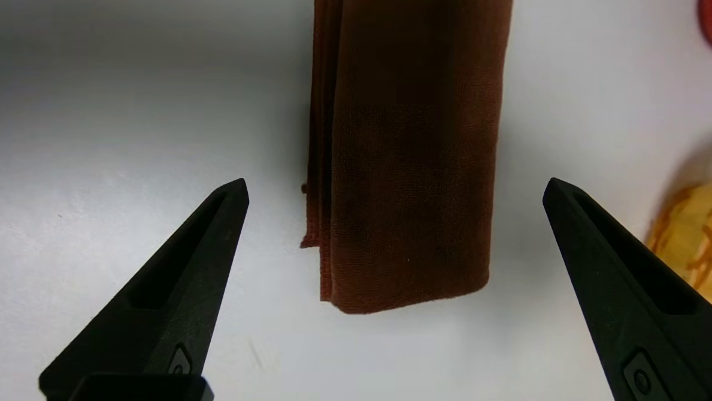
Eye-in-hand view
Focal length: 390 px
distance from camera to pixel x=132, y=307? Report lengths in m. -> Close to 0.074 meters.
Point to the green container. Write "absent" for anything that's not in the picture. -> absent
